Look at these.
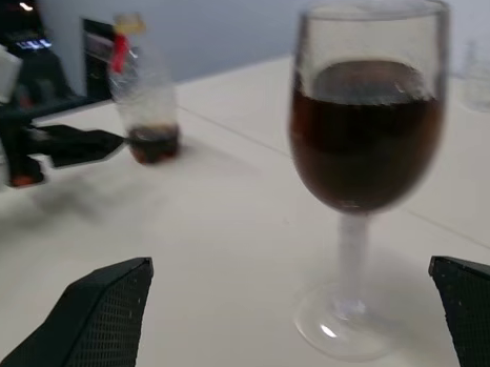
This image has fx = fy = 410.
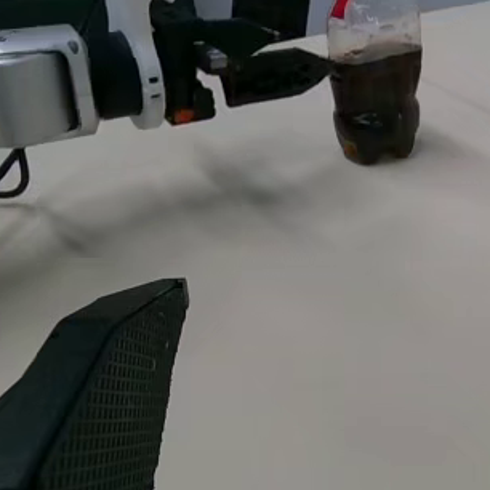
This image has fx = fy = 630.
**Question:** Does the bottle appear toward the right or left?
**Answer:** right

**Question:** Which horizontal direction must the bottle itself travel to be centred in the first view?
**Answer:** right

